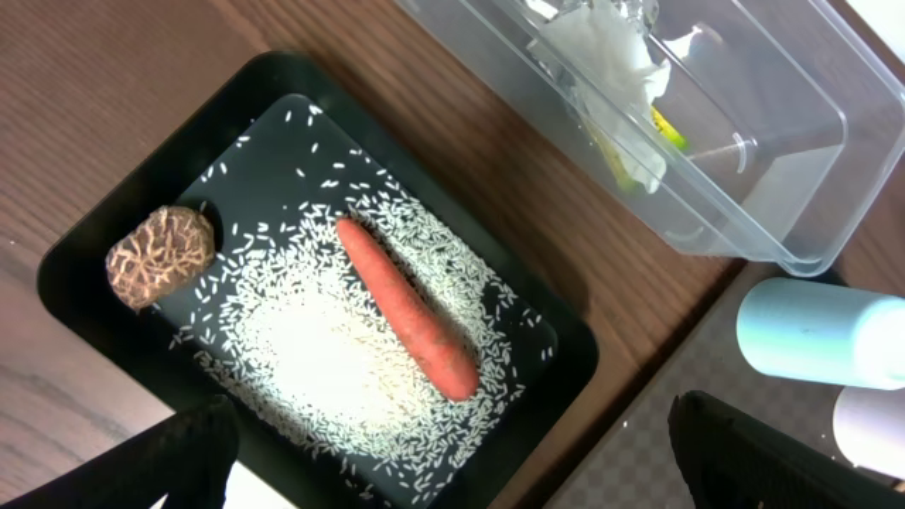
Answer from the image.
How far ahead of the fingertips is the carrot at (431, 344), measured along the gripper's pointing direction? 15.5cm.
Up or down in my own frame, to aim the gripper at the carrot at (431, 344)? Down.
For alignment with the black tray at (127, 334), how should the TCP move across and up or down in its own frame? Left 19.0cm / down 8.6cm.
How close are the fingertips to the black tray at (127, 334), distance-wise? 25.6cm.
